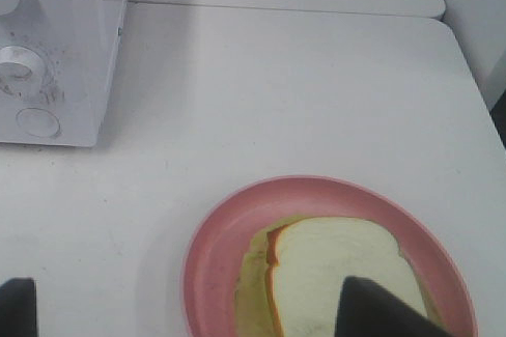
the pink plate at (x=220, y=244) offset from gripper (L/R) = 1.2 in to the right
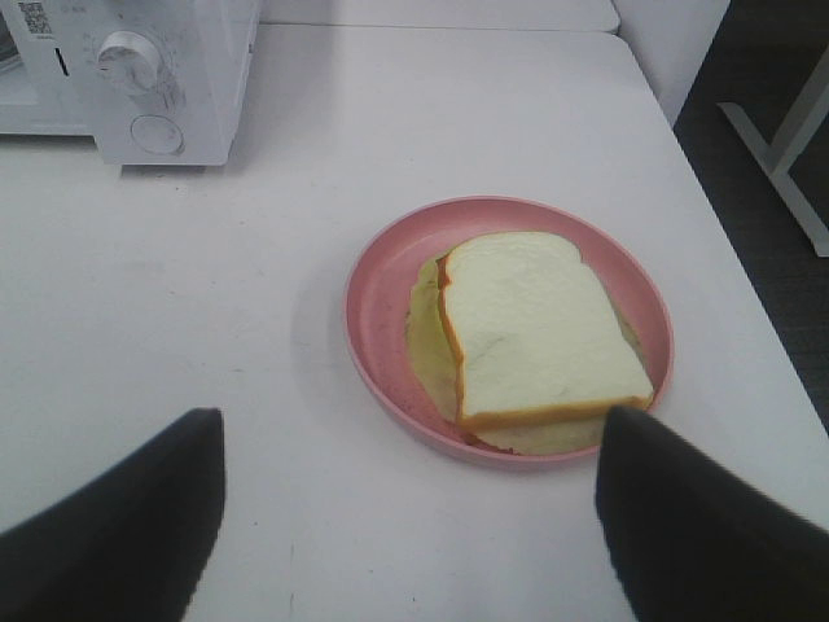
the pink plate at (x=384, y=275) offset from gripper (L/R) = 0.6 in to the left
